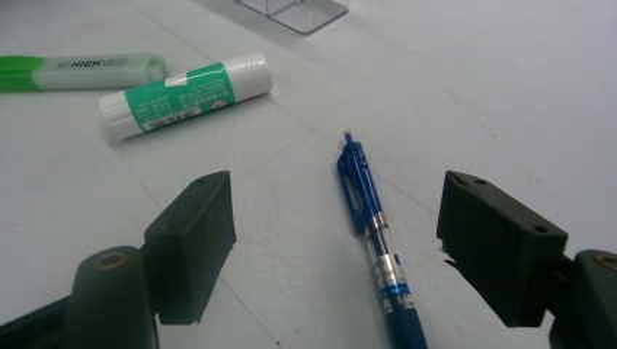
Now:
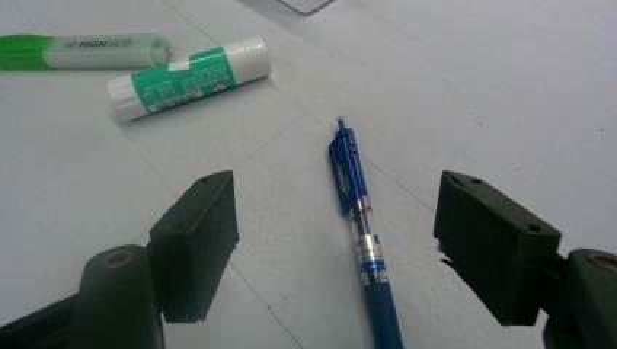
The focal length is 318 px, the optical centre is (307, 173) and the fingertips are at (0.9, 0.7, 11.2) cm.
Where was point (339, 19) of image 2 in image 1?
[339, 38]
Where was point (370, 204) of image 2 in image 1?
[386, 221]
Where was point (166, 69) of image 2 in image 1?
[162, 84]
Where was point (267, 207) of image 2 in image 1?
[272, 228]
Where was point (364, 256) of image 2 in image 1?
[385, 279]
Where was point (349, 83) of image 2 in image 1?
[354, 98]
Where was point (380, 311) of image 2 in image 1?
[407, 339]
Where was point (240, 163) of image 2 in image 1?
[242, 182]
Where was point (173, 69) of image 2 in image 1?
[170, 84]
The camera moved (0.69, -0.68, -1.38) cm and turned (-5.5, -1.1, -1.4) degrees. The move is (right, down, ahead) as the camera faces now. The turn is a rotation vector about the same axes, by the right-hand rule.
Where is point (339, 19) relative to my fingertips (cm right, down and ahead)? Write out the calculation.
Match in image 1: (339, 38)
Lens distortion: small
Without the rotation = (339, 38) rotated by (5.5, 1.1, 1.4) degrees = (351, 1)
Disparity in y = 1 − 19 = -18 px
Pixels from centre = 1 − 173 = -172 px
Depth = (focal length × move down − pixels from centre × move ahead) / disparity = (318 × (-0.68) − (-172) × (-1.38)) / (-18) = (-216.24 − 237.36) / (-18) = -453.6 / (-18) = 25.2 cm
Right of the camera = (x − centre x) × depth / focal length = (339 − 307) × 25.2 / 318 = 2.5 cm
Down from the camera = (y − centre y) × depth / focal length = (19 − 173) × 25.2 / 318 = -12.2 cm
From the fingertips = (right, down, depth) − fingertips = (2.5, -12.2, 25.2) − (0.9, 0.7, 11.2) = (1.6, -12.9, 14.0) cm
Would the fingertips close on that exact spot? no
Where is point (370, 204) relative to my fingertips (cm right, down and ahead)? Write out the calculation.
Match in image 1: (386, 221)
Lens distortion: small
Without the rotation = (386, 221) rotated by (5.5, 1.1, 1.4) degrees = (391, 192)
Disparity in x = 391 − 370 = 21 px
Pixels from centre = 391 − 307 = 84 px
Depth = (focal length × move right − pixels from centre × move ahead) / disparity = (318 × 0.69 − 84 × (-1.38)) / 21 = (219.42 − (-115.92)) / 21 = 335.34 / 21 = 16.0 cm
Right of the camera = (x − centre x) × depth / focal length = (370 − 307) × 16.0 / 318 = 3.2 cm
Down from the camera = (y − centre y) × depth / focal length = (204 − 173) × 16.0 / 318 = 1.6 cm
From the fingertips = (right, down, depth) − fingertips = (3.2, 1.6, 16.0) − (0.9, 0.7, 11.2) = (2.3, 0.9, 4.8) cm
Would the fingertips close on that exact spot? no
